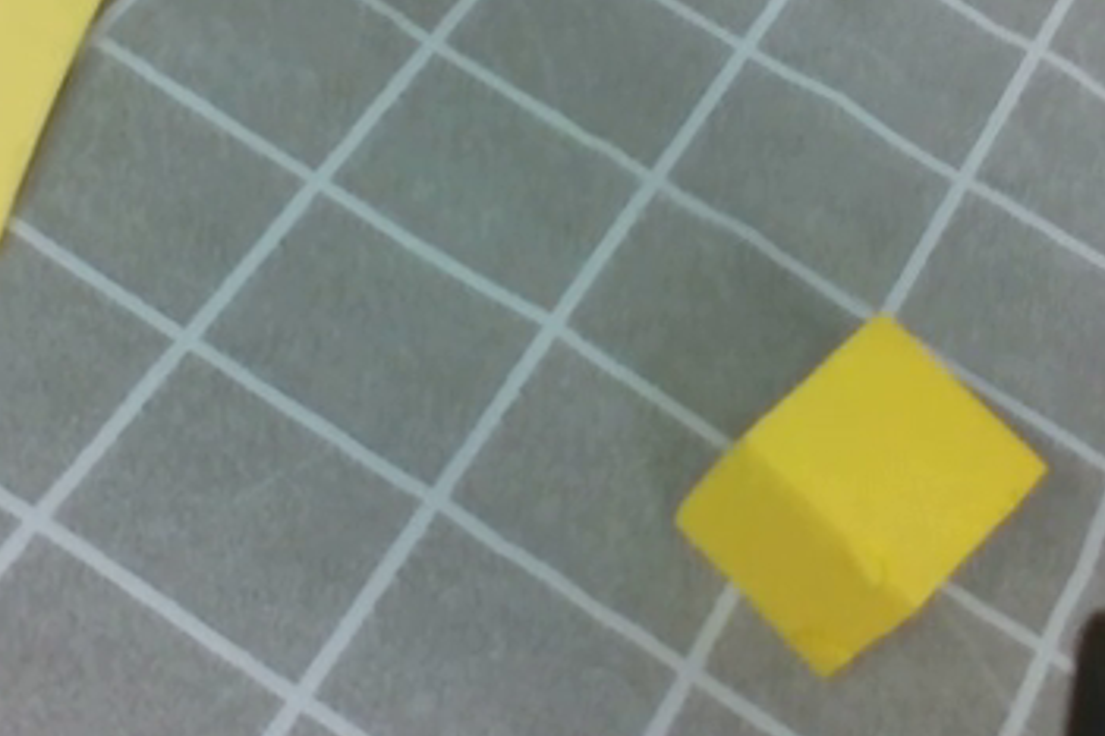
true width of the yellow cube: 48 mm
estimated depth of the yellow cube: 280 mm
